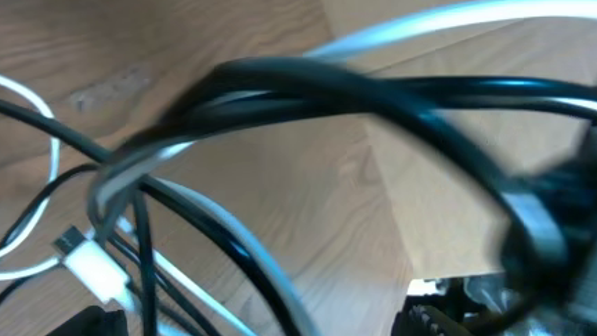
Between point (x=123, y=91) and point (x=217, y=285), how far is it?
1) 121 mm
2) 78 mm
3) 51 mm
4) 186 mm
4)
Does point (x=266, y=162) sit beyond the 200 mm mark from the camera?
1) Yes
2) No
1)
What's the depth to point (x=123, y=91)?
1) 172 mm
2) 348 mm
2)
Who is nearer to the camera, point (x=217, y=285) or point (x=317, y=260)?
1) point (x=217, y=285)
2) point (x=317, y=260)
1)
